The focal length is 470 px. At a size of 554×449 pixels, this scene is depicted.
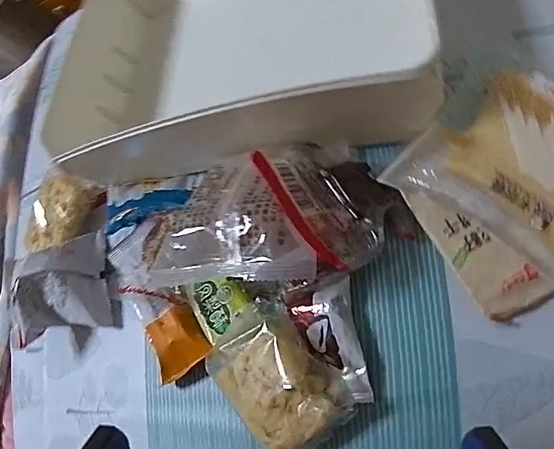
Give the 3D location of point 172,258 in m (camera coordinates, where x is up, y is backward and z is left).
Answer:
(-0.020, -0.274, 0.063)

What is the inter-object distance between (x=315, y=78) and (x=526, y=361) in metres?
0.255

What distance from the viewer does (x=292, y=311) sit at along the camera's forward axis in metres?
0.286

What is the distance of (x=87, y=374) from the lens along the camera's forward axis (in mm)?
369

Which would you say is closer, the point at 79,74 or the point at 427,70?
the point at 427,70

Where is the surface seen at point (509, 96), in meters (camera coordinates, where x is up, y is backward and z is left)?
(0.082, -0.248, -0.137)

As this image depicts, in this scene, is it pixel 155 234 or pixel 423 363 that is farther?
pixel 155 234

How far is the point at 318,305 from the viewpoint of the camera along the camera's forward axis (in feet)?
0.911

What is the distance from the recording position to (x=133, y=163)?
1.148ft

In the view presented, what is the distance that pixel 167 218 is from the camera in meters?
0.339

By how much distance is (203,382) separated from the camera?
31.6cm

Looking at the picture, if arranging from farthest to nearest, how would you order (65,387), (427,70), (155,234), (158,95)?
1. (158,95)
2. (65,387)
3. (155,234)
4. (427,70)

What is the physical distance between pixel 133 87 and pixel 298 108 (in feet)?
0.842

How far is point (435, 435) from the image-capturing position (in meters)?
0.239

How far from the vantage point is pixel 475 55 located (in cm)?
30.5

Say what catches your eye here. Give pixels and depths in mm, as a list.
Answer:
- white bin [248, 35]: 404 mm

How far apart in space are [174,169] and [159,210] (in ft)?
0.115

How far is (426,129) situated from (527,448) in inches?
8.04
